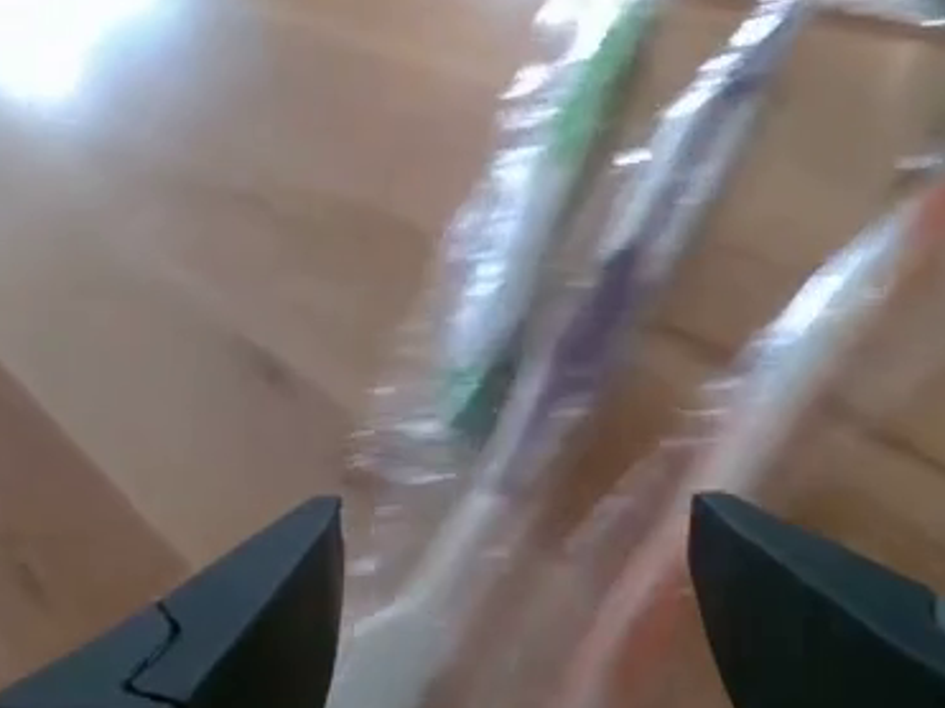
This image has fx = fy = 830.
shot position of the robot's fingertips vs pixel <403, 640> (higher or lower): higher
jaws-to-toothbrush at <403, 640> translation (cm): 1.8 to the left / 3.3 down / 1.7 forward
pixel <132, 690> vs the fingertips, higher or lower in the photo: lower
